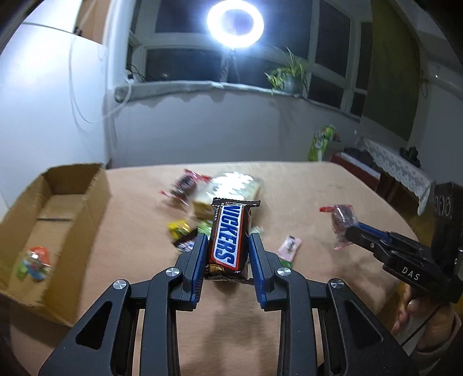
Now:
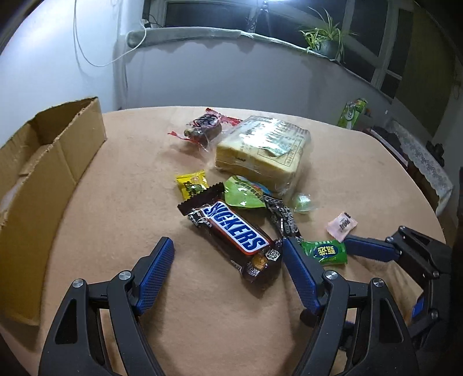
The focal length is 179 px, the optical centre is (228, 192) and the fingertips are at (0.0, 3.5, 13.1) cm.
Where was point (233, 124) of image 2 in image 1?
[205, 181]
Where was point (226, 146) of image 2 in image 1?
[199, 201]
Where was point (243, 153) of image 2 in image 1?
[210, 205]
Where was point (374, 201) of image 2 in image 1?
[326, 223]
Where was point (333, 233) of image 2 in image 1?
[283, 256]
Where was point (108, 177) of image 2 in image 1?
[117, 225]
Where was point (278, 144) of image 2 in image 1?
[236, 196]
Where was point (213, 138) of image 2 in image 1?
[190, 194]
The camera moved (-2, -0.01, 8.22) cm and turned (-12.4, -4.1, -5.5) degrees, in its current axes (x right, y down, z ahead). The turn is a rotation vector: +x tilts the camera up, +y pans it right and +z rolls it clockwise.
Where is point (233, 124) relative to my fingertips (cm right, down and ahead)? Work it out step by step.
In image 1: (205, 181)
Lens distortion: too large to triangulate
Depth ≈ 22.5 cm
Right of the camera ≈ 0.7 cm
Down from the camera ≈ -9.0 cm
From the fingertips = (right, down, depth) - fingertips = (0.7, -9.0, 22.5) - (0.0, 3.5, 13.1) = (0.7, -12.5, 9.4) cm
Would the fingertips close on that exact spot? no
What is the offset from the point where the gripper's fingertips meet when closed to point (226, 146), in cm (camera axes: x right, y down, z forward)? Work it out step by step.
In image 1: (199, 201)
Lens distortion: too large to triangulate
Depth ≈ 16.7 cm
Right of the camera = (x - centre x) × depth / focal length = (226 - 228) × 16.7 / 179 = -0.2 cm
Down from the camera = (y - centre y) × depth / focal length = (146 - 192) × 16.7 / 179 = -4.3 cm
From the fingertips = (right, down, depth) - fingertips = (-0.2, -4.3, 16.7) - (0.0, 3.5, 13.1) = (-0.2, -7.8, 3.6) cm
Would the fingertips close on that exact spot? no
